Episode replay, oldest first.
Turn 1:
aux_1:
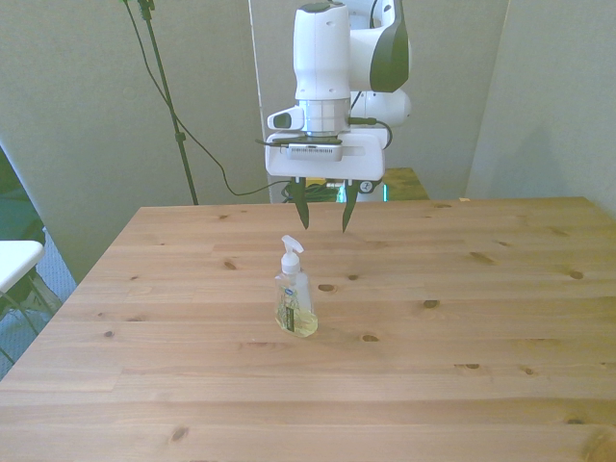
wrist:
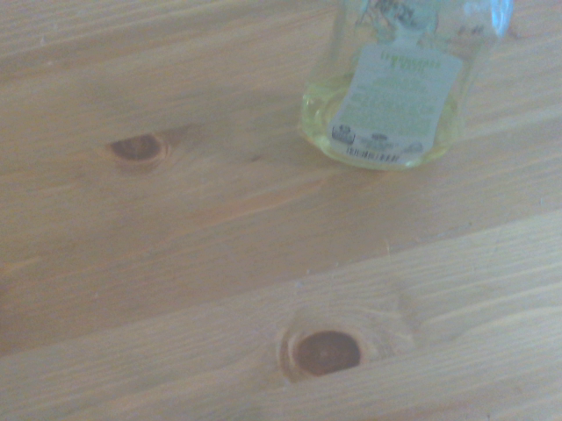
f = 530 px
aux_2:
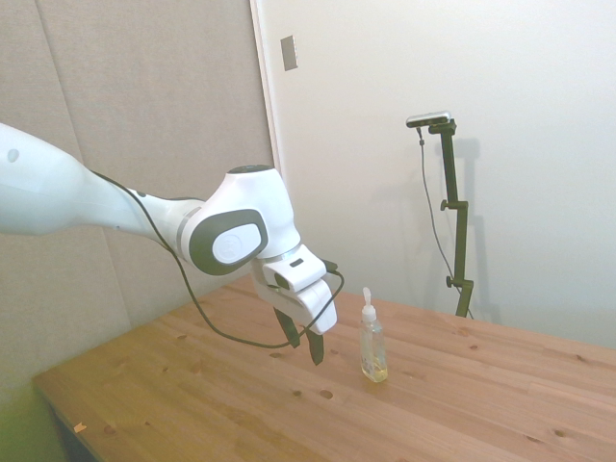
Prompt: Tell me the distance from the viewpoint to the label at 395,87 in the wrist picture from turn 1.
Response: 19.9 cm

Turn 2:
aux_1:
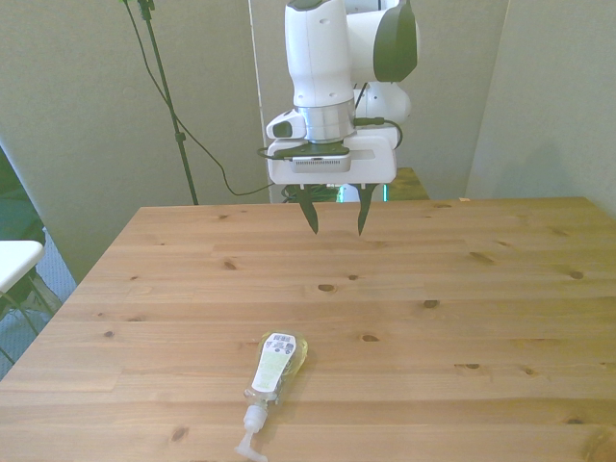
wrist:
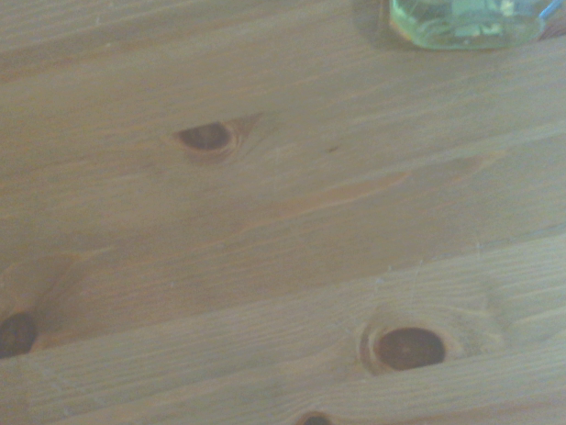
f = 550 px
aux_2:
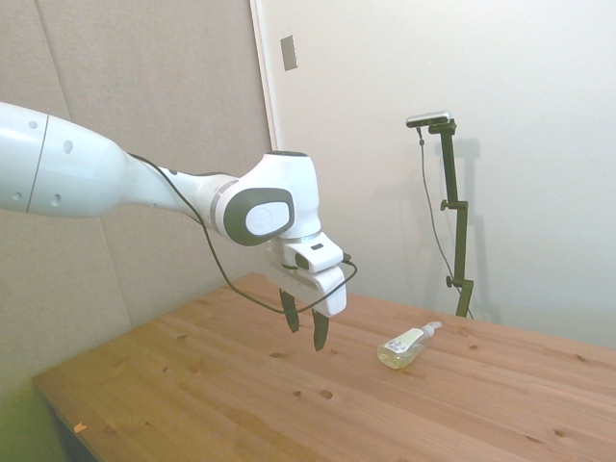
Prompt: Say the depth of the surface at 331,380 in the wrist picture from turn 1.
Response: 25.5 cm

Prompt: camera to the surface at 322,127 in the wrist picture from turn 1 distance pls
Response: 25.3 cm

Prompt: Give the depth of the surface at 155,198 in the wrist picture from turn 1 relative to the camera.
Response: 27.7 cm

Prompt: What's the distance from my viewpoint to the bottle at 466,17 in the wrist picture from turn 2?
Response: 26.4 cm

